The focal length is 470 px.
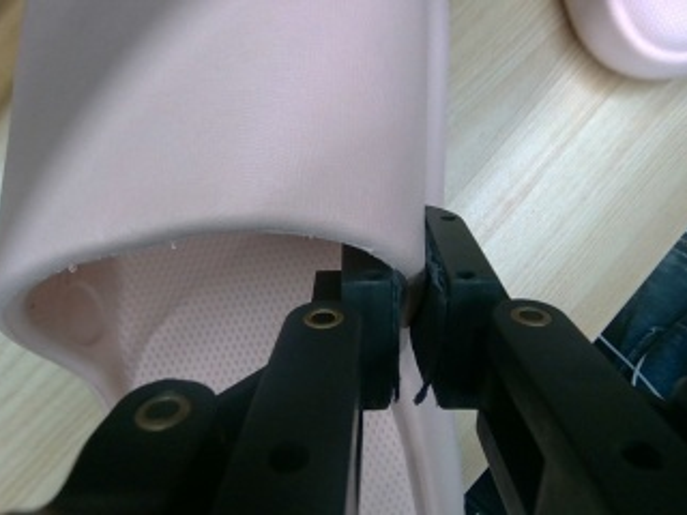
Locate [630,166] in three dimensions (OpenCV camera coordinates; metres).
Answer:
(0.153, -0.049, 0.240)

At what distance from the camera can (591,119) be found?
9.33 inches

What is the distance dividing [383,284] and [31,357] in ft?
0.706

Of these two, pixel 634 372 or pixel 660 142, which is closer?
pixel 660 142

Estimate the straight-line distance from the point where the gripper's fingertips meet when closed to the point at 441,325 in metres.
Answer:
0.029

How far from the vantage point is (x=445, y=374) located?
88 millimetres

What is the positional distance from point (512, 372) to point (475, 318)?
17 mm

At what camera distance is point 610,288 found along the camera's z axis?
244 millimetres

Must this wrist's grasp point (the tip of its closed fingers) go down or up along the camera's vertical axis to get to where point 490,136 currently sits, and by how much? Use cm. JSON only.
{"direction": "up", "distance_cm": 5.7}

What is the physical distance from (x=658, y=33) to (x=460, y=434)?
0.219 meters

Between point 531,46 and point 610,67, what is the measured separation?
0.041m

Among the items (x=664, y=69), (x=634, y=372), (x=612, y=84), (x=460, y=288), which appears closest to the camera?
(x=460, y=288)

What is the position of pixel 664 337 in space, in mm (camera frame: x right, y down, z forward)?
(188, 47, 262)

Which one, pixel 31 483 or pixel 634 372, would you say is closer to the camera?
pixel 31 483

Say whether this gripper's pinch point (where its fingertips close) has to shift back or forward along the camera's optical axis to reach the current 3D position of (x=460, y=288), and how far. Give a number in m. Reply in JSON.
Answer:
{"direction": "back", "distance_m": 0.024}

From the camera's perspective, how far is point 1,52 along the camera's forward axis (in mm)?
212

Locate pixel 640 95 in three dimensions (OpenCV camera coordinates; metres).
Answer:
(0.158, -0.086, 0.238)

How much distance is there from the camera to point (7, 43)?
212 mm

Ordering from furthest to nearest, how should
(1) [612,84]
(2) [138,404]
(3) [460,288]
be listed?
(1) [612,84] → (3) [460,288] → (2) [138,404]

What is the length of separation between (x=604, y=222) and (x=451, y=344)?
0.652 feet

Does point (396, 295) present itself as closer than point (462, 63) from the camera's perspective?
Yes

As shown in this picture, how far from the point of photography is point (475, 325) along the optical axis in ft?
0.278

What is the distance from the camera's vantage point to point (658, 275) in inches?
10.91

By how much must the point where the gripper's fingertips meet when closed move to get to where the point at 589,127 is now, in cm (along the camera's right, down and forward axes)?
(11.9, -6.4, 13.0)

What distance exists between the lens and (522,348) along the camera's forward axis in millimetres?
69

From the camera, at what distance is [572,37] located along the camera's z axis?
0.234 meters

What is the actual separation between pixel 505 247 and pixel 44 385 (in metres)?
0.238
